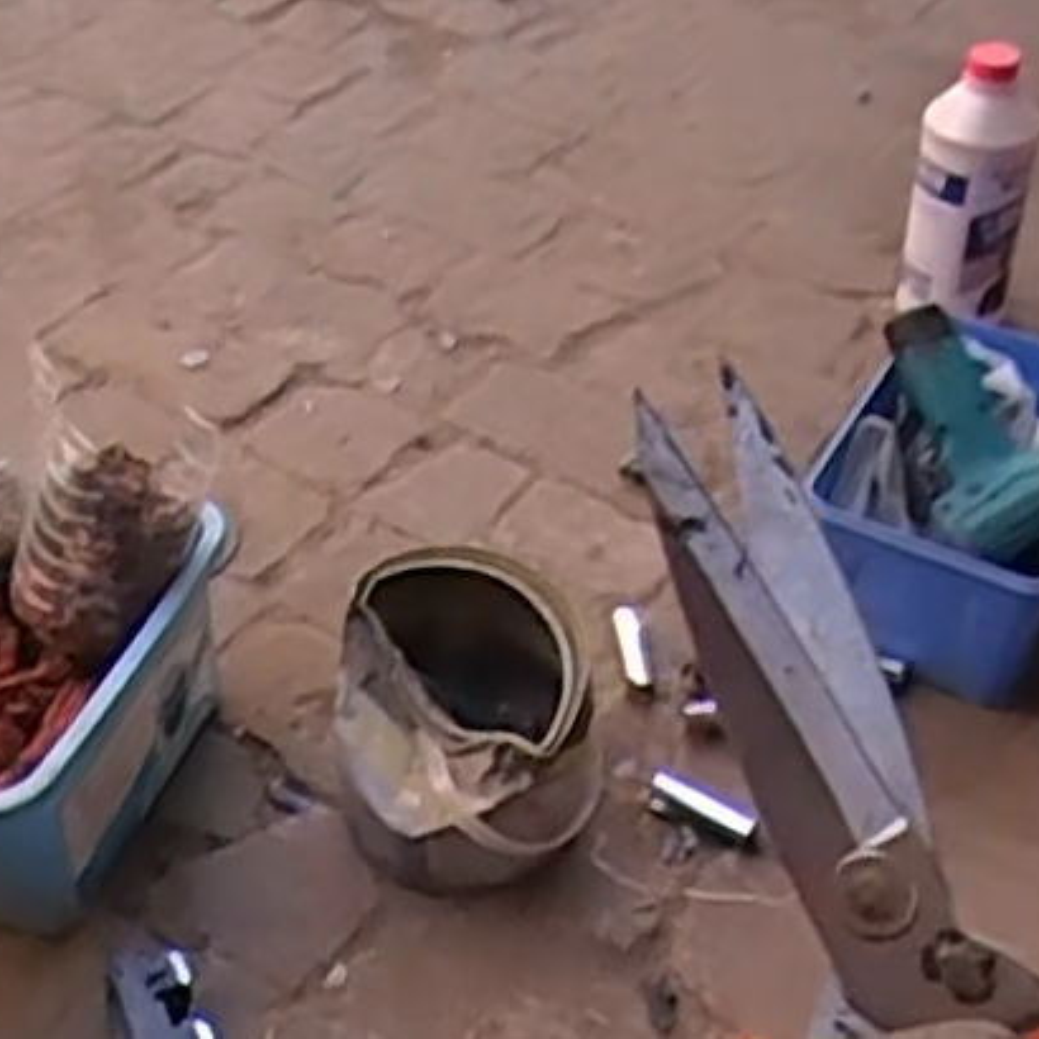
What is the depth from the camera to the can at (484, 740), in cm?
95.9
